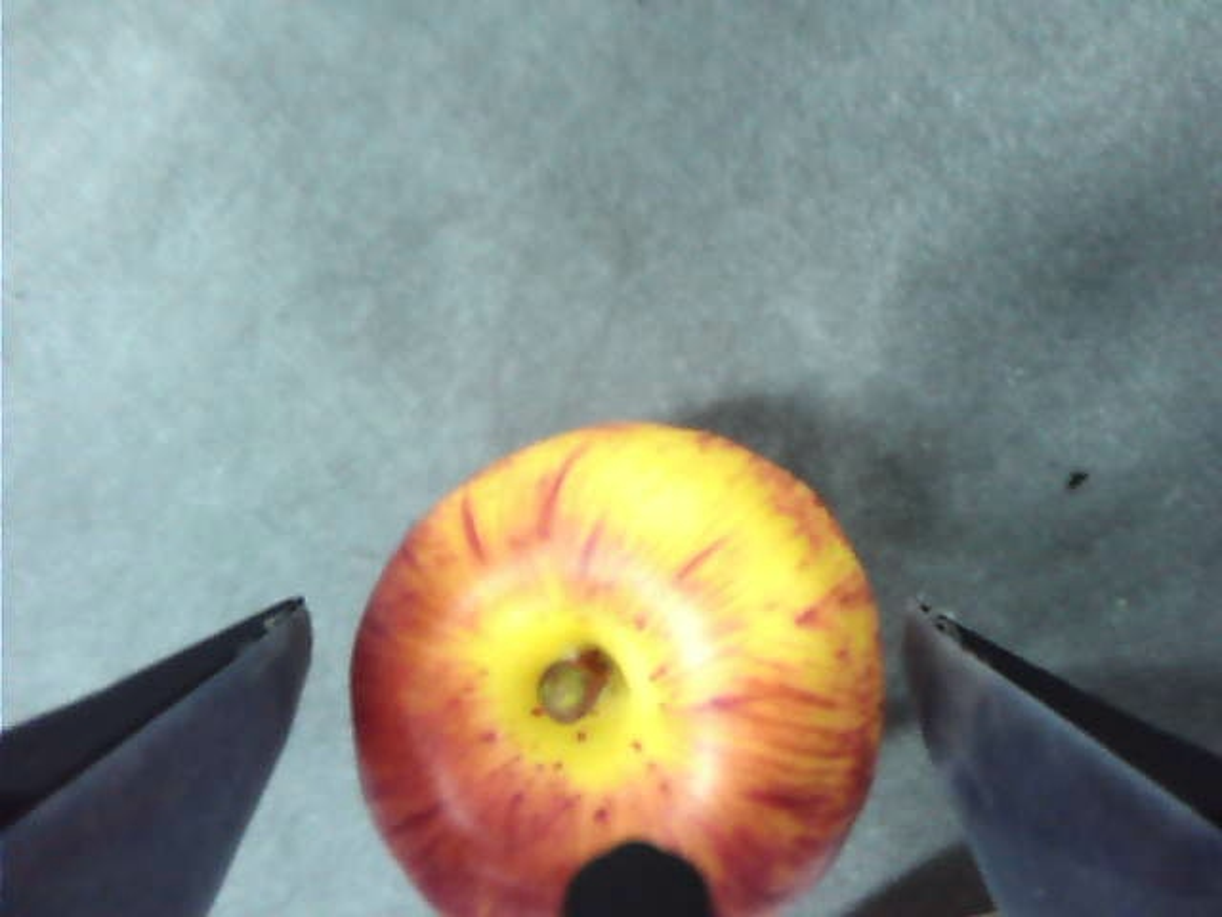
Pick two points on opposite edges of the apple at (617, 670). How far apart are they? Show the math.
Actual size ~ 6.6 cm
Opposite edges: (352, 670), (883, 670)
Size in pixels = 883 - 352 = 531 px
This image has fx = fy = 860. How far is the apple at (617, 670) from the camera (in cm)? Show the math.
Distance from the camera = focal length * actual size / size in pixels = 860 * 6.6 / 531 = 10.7 cm
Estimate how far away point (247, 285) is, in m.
0.18
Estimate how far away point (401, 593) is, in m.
0.11
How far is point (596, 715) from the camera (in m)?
0.10
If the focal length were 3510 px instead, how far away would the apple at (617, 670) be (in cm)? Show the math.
Distance from the camera = focal length * actual size / size in pixels = 3510 * 6.6 / 531 = 43.6 cm
